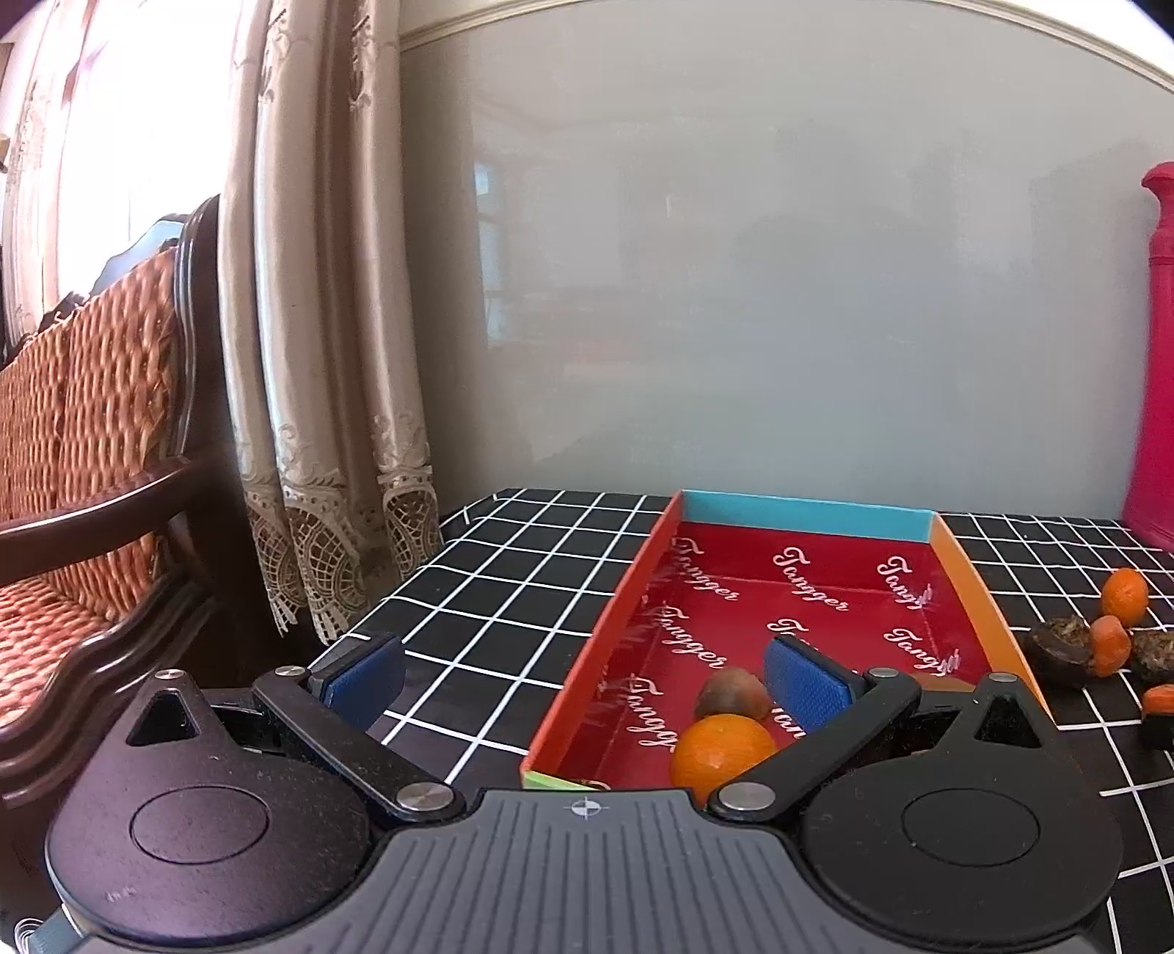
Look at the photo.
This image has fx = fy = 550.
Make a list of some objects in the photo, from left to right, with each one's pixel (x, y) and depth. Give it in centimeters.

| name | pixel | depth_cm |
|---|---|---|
| beige lace curtain | [326, 401] | 49.3 |
| orange fruit | [715, 750] | 17.0 |
| red box | [717, 576] | 35.7 |
| brown round fruit | [735, 690] | 20.5 |

